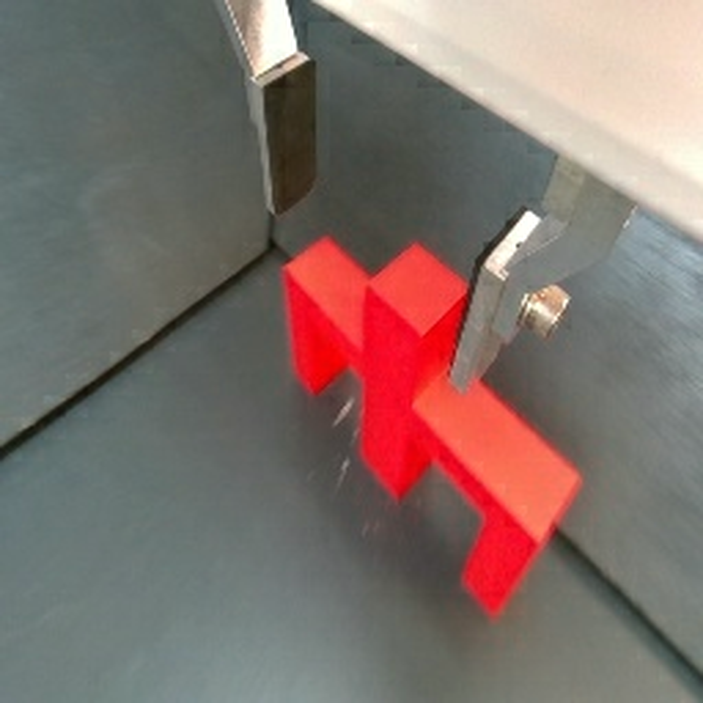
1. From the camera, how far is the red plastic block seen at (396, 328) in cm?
Approximately 17.3 centimeters
